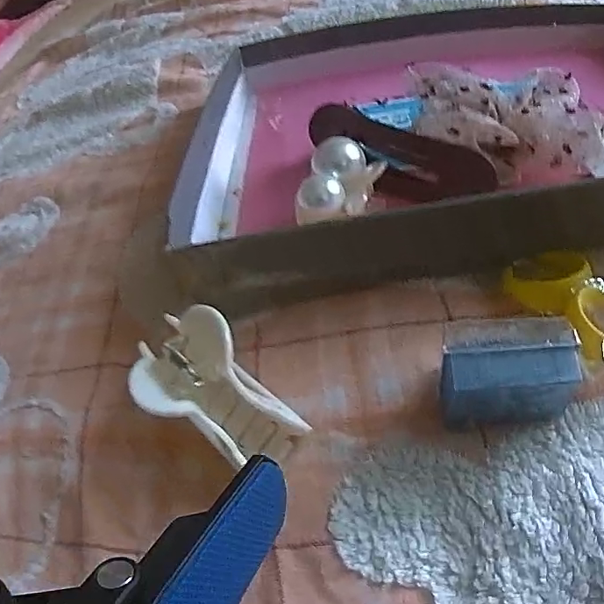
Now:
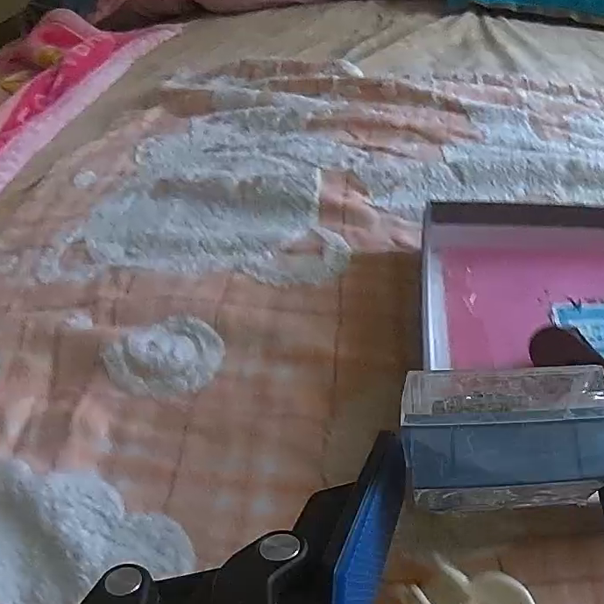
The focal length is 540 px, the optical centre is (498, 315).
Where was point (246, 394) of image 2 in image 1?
[69, 240]
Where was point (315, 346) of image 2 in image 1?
[129, 185]
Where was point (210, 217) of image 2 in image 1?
[68, 125]
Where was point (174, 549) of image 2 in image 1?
out of view
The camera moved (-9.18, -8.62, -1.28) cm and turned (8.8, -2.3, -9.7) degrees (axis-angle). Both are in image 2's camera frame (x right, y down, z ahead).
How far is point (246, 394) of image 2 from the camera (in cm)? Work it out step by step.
Match in image 1: (69, 240)
Lens distortion: too large to triangulate
Estimated depth ~ 25.8 cm
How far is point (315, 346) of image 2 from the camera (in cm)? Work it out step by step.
Match in image 1: (129, 185)
Lens distortion: too large to triangulate
Estimated depth ~ 28.9 cm
